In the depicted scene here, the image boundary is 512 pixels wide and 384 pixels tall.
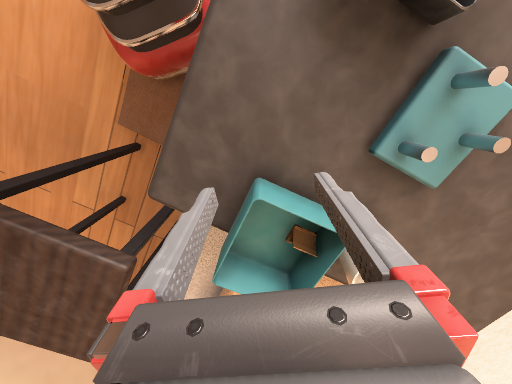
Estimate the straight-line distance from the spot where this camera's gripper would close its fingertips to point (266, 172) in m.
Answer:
0.192

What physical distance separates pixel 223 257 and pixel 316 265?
0.162 meters

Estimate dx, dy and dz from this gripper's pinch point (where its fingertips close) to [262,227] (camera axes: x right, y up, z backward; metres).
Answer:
(0.006, -0.072, -0.230)

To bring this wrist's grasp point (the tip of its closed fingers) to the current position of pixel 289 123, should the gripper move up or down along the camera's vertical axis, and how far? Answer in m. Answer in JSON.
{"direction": "up", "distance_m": 0.107}

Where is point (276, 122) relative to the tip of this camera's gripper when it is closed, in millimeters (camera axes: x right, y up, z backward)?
(26, 109, -156)

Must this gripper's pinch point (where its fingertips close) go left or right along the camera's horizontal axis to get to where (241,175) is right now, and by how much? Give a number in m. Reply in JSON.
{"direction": "left", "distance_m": 0.033}

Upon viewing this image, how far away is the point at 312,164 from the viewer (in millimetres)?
349

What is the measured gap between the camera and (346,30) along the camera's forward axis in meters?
0.275

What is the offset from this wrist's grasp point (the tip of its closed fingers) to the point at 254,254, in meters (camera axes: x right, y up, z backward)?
(-0.010, -0.133, -0.257)

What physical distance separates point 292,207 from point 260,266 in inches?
7.51

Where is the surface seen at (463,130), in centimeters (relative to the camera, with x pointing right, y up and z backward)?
(30.3, 9.0, -29.7)

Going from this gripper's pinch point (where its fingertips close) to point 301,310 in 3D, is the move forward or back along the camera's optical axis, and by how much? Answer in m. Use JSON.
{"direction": "back", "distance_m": 0.115}

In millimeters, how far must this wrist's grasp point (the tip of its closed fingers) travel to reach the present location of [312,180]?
214

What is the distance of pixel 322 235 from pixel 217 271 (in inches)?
7.77

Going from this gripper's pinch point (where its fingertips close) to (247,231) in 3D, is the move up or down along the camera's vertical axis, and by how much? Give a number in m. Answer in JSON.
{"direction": "down", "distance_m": 0.080}

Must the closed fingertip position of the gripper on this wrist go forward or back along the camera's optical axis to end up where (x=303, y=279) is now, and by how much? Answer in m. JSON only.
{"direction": "forward", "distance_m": 0.207}

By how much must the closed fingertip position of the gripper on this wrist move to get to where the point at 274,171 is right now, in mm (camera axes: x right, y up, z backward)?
(26, 34, -188)

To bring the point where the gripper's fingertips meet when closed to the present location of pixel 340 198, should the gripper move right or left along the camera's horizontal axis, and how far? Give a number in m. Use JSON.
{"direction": "right", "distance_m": 0.043}

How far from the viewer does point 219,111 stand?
12.62 inches

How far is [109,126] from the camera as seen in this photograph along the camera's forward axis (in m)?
1.078
